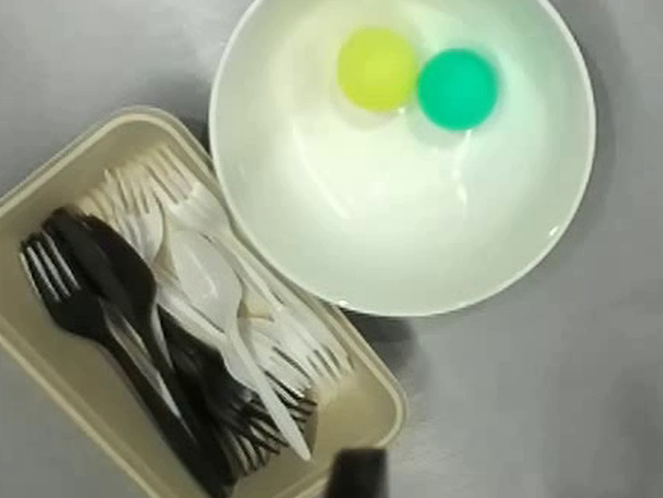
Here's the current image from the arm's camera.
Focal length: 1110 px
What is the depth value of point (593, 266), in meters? 0.604 m.
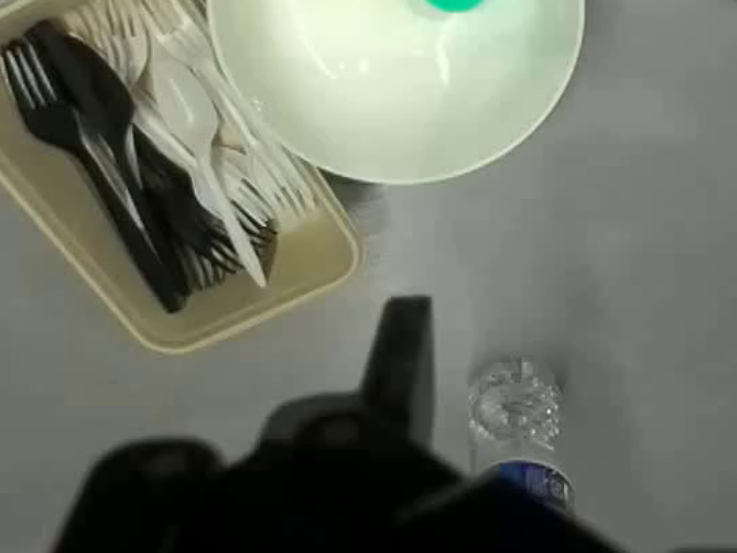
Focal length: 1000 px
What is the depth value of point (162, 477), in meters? 0.111 m.
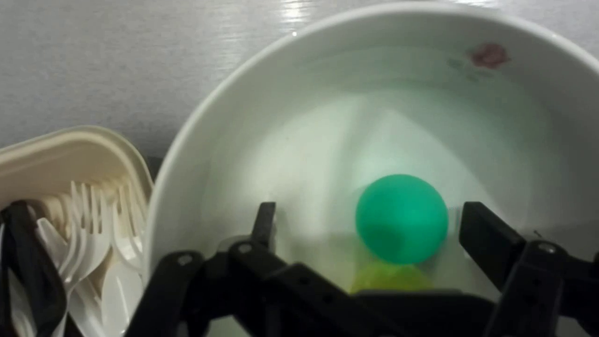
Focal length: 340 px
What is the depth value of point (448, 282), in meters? 0.168 m.
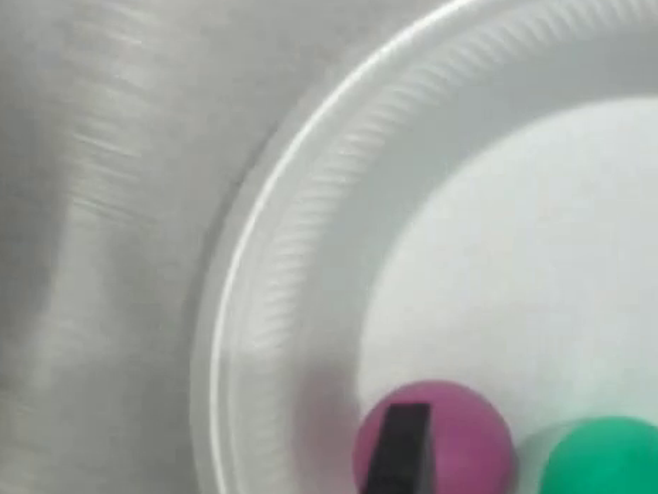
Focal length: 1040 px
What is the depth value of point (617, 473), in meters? 0.236 m.
